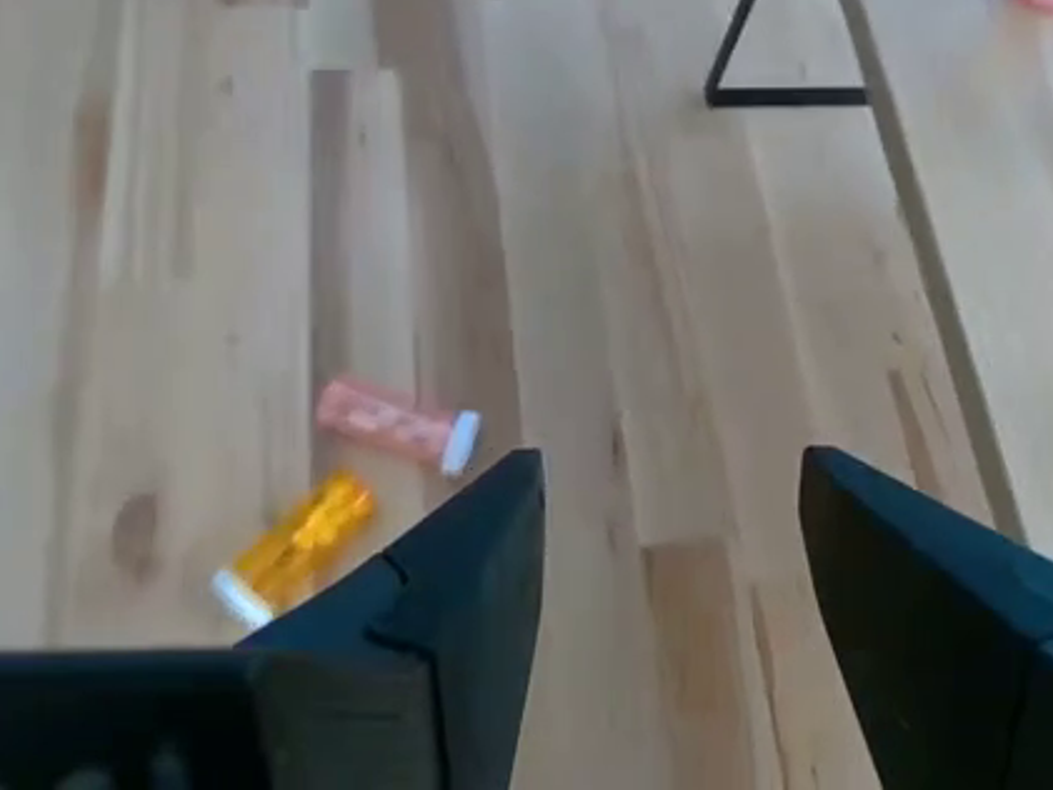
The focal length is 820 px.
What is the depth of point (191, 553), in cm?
31.0
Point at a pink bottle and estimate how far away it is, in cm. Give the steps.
Position in the image: (393, 421)
Endpoints: (319, 407), (474, 447)
Size in the image = sqrt((474 - 319)^2 + (447 - 407)^2) = 160 px
Real size: about 6.8 cm
Distance from the camera = focal length * real size / size in the image = 820 * 6.8 / 160 = 34.9 cm
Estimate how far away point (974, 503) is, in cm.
37.3
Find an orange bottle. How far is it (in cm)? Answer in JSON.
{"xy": [293, 546], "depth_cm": 30.7}
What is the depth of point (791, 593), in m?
0.344
